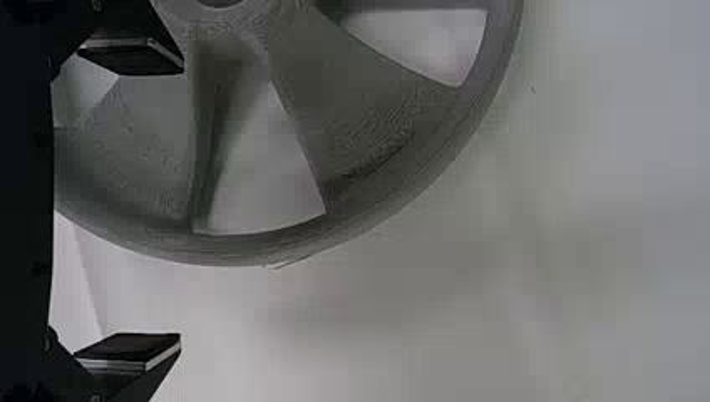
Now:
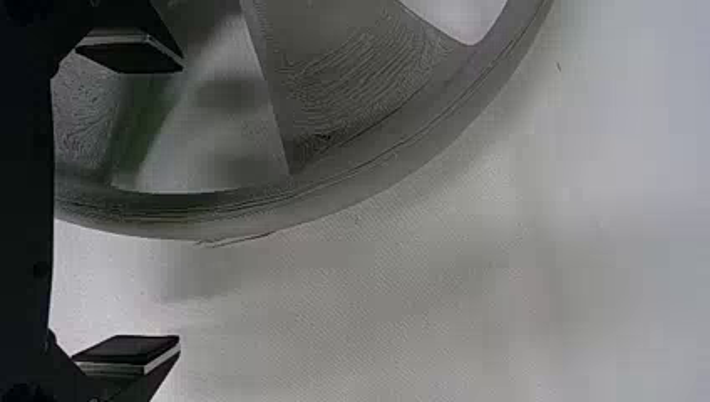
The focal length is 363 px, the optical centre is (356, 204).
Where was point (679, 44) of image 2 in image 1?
[634, 55]
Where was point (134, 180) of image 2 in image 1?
[209, 225]
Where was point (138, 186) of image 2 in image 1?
[212, 230]
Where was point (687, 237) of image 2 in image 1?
[655, 217]
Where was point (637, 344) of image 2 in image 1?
[619, 309]
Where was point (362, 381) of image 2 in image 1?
[399, 358]
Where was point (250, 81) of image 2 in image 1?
[284, 137]
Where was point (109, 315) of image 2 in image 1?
[206, 327]
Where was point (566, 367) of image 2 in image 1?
[561, 333]
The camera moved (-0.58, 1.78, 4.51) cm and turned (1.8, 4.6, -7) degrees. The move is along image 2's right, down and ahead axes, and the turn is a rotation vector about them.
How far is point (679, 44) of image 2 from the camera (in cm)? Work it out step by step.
Same point in image 1: (634, 55)
Lens distortion: small
With the camera's turn undone = (634, 55) rotated by (-1.8, -4.6, 7) degrees = (602, 107)
Shift in x = 602 - 679 = -77 px
Pixels from centre = 602 - 356 = 246 px
Depth = (focal length * move right - pixels from centre * move ahead) / shift = (363 * (-0.58) - 246 * 4.51) / (-77) = (-210.54 - 1109.46) / (-77) = -1320 / (-77) = 17.1 cm
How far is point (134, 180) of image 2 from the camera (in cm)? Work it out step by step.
Same point in image 1: (209, 225)
Lens distortion: small
With the camera's turn undone = (209, 225) rotated by (-1.8, -4.6, 7) degrees = (171, 217)
Shift in x = 171 - 134 = 37 px
Pixels from centre = 171 - 356 = -185 px
Depth = (focal length * move right - pixels from centre * move ahead) / shift = (363 * (-0.58) - (-185) * 4.51) / 37 = (-210.54 - (-834.35)) / 37 = 623.81 / 37 = 16.9 cm
